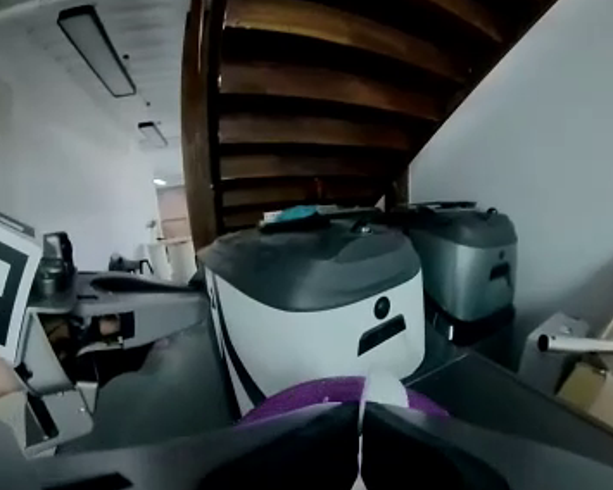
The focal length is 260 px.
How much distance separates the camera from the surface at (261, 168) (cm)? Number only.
150.3
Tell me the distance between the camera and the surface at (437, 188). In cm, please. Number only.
149.7
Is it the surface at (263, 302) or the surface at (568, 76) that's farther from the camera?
surface at (568, 76)
